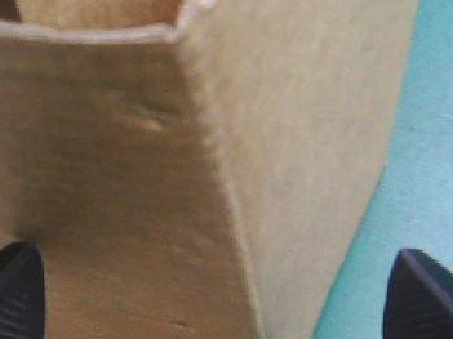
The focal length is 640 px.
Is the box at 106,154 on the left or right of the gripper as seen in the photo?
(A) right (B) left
B
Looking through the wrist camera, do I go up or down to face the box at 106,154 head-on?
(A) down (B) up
B
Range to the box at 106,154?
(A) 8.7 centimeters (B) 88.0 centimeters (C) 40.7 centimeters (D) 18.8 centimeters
A
